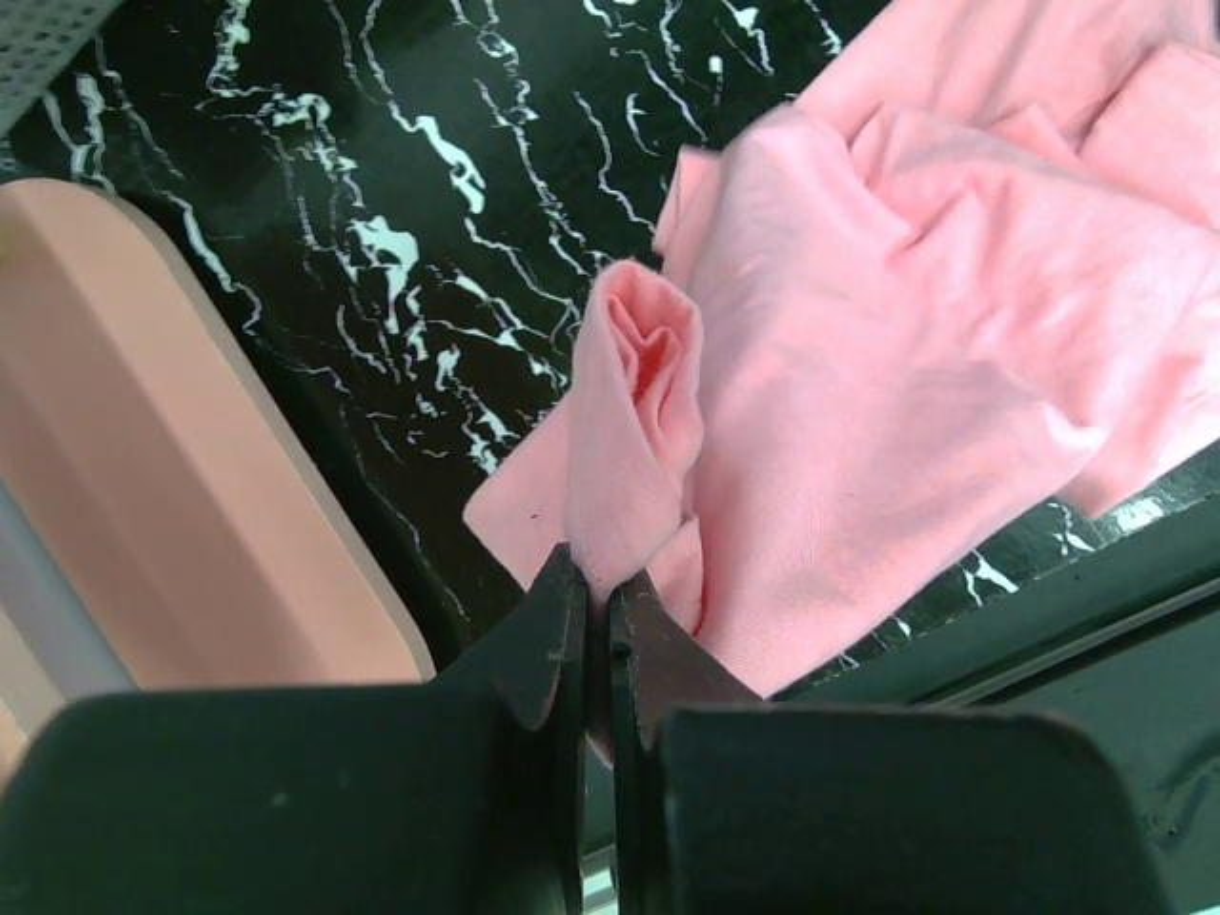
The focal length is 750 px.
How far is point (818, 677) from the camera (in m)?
0.351
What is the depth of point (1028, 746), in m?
0.032
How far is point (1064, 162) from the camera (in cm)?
26.0
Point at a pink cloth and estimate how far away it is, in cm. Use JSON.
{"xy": [929, 315], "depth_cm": 25.7}
